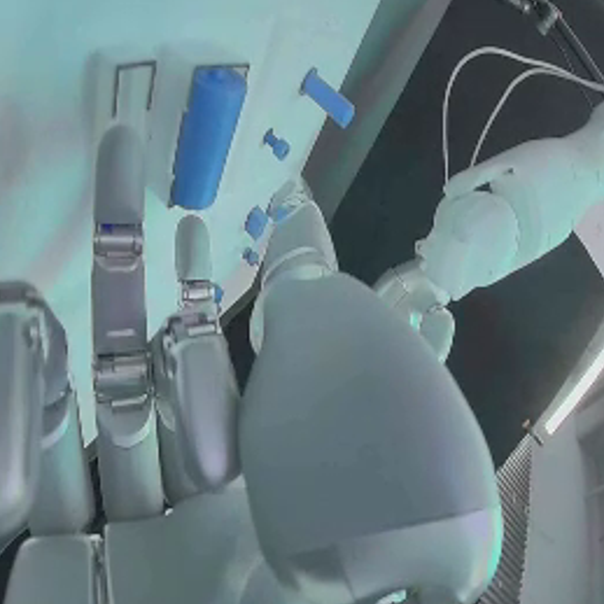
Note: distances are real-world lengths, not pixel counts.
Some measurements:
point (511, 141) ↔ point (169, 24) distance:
736 mm.
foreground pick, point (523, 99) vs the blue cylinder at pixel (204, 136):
The blue cylinder at pixel (204, 136).
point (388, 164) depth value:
713 mm.
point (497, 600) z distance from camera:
1123 mm.
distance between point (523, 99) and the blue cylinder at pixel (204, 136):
730 mm.
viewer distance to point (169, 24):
102 mm.
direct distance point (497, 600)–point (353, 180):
1677 mm.
